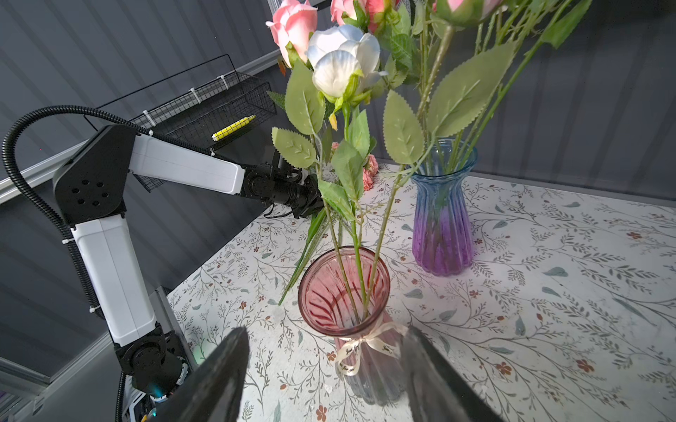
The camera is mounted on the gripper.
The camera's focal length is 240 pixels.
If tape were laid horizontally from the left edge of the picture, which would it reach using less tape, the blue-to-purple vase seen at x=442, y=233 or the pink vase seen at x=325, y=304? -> The pink vase
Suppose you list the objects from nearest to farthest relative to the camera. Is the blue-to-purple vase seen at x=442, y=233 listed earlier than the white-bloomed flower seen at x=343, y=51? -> No
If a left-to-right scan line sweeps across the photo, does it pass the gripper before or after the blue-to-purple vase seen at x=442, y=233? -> Before
